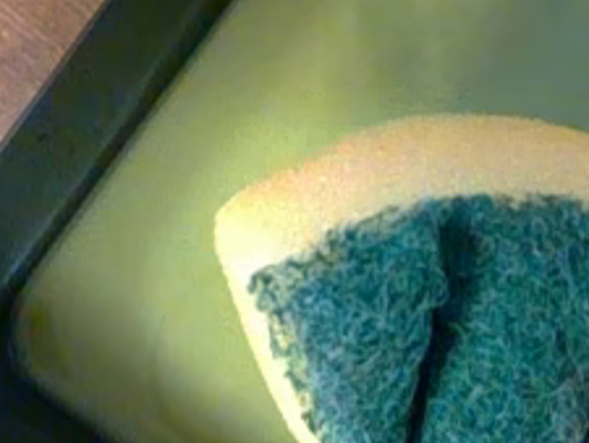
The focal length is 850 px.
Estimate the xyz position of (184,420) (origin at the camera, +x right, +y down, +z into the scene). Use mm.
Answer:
(-26, 49, 220)

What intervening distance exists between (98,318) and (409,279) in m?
0.164

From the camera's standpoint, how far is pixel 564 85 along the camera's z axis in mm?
204

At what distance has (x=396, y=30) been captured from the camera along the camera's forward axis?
0.211m

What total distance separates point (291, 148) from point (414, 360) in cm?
14.7

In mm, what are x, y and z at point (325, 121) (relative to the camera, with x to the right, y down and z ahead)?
(9, -25, 214)

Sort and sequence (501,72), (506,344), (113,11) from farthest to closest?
(501,72)
(113,11)
(506,344)

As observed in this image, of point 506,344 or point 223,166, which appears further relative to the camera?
point 223,166

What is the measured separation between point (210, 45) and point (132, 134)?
0.096 feet

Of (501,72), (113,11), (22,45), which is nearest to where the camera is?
(113,11)

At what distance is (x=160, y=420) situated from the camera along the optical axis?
0.221 meters

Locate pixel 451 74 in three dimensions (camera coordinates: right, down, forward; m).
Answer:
(0.039, -0.037, 0.209)

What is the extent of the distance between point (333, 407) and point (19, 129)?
0.436 feet

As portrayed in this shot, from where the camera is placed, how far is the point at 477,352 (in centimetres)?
7.1

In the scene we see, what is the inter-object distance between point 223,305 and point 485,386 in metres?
0.153

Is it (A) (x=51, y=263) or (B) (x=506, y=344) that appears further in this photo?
(A) (x=51, y=263)

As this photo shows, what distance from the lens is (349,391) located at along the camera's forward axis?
0.235 ft

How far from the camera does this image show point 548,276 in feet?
0.229

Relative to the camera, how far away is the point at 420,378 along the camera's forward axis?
7.3 centimetres

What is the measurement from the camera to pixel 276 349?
0.073 meters

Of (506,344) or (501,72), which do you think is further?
(501,72)

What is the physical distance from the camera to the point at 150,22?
198 millimetres
